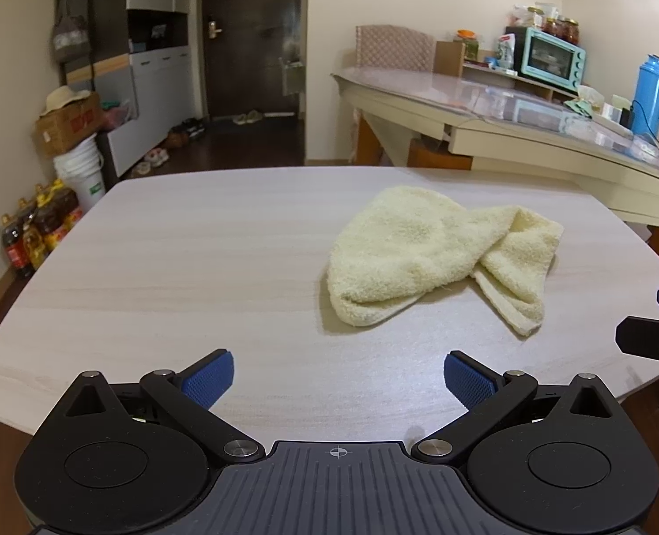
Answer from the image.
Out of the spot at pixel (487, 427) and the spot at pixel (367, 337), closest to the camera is the spot at pixel (487, 427).
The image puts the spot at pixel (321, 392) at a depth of 18.1 centimeters.
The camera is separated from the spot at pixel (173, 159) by 227.0 centimeters.
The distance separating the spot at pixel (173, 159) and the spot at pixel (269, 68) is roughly 140.2 centimeters.
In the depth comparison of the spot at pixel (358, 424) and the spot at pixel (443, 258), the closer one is the spot at pixel (358, 424).
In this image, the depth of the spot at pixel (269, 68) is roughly 282.6 centimeters.
